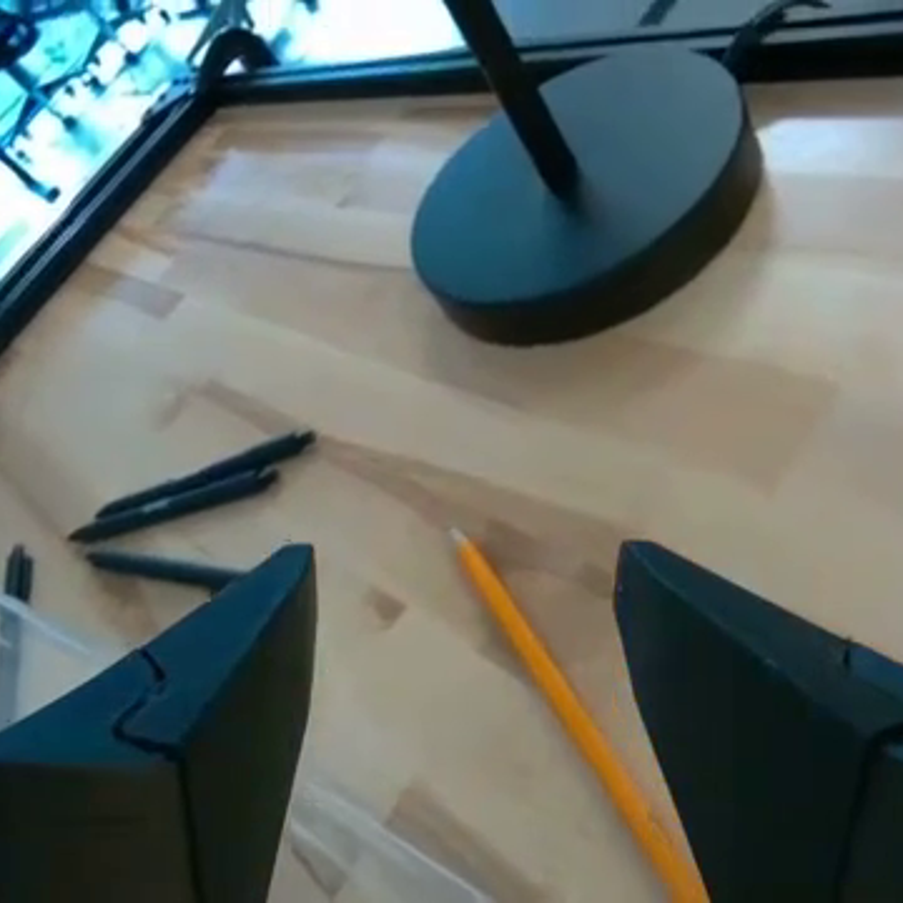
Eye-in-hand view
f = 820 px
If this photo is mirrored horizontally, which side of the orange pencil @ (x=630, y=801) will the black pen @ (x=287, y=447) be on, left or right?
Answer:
right
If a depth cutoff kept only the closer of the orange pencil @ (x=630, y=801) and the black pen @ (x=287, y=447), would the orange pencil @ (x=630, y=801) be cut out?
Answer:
no
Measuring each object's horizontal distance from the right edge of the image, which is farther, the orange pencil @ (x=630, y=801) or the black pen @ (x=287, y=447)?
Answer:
the black pen
